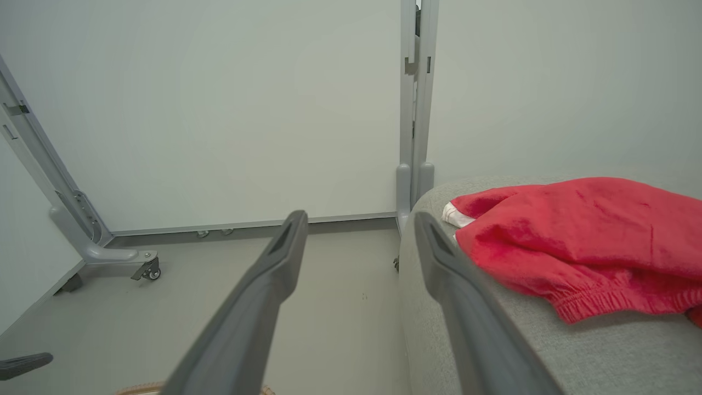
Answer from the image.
Prompt: the depth at point [584, 223]? A rough figure will do.
Response: 23 cm

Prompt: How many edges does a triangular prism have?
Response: A triangular prism has nine edges.

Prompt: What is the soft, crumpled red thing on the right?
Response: A piece of clothing

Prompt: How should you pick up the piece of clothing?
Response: Pinch a fold and lift gently

Prompt: the spot near [457, 216] further than 20 cm from cam
Response: yes

Prompt: Camera distance of the grey seat near [603, 350]? A rough figure will do.
Response: 18 cm

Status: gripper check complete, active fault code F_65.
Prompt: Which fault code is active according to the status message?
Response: The active fault code is F_65.

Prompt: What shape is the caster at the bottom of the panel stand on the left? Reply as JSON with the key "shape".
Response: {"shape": "round"}

